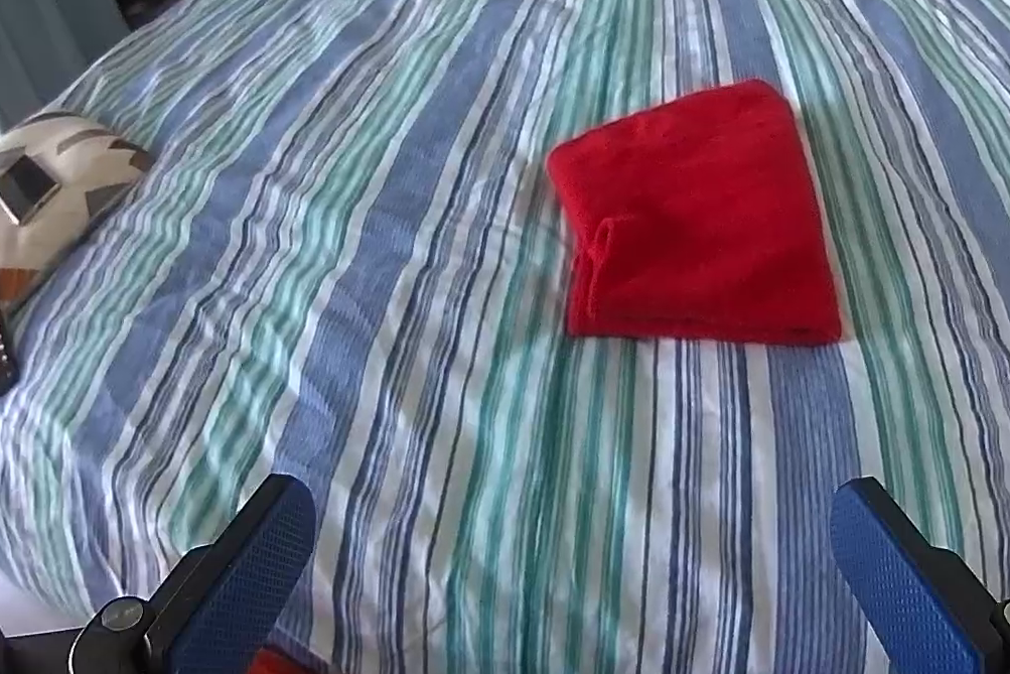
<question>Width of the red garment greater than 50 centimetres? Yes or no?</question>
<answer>no</answer>
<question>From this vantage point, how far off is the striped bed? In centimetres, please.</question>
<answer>71.0 centimetres</answer>
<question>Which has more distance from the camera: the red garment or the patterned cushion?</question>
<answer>the patterned cushion</answer>
